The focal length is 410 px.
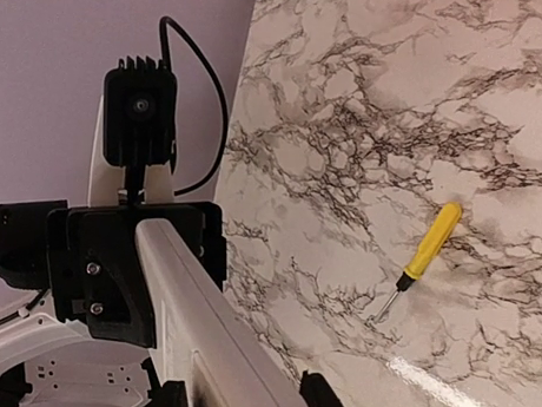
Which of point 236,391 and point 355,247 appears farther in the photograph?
point 355,247

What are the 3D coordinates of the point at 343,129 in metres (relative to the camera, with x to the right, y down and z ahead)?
(0.090, -0.090, 0.489)

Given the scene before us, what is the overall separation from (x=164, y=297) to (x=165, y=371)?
30mm

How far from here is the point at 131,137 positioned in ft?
0.637

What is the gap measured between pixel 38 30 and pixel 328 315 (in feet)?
2.073

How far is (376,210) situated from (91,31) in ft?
1.816

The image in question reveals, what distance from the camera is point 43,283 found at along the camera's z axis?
0.897 feet

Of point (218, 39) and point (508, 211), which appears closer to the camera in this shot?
point (508, 211)

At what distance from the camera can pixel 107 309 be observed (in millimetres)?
184

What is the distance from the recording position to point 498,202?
1.056 ft

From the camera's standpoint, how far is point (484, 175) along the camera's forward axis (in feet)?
1.098

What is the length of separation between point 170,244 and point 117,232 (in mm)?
48

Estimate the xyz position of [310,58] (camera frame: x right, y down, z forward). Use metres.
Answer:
(0.058, -0.205, 0.551)

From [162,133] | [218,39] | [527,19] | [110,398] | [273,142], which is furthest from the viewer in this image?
[218,39]

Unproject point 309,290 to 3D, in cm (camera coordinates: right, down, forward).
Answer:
(4.9, 11.0, 50.7)

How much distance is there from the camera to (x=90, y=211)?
0.621 feet

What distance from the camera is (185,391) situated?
9.3cm

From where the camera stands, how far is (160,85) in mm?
187

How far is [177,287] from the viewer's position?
0.117 meters

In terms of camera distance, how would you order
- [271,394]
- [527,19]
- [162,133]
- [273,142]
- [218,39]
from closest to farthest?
[271,394], [162,133], [527,19], [273,142], [218,39]

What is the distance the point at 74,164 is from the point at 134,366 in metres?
0.357

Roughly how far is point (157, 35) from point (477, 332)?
26.74 inches

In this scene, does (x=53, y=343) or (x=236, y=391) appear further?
(x=53, y=343)
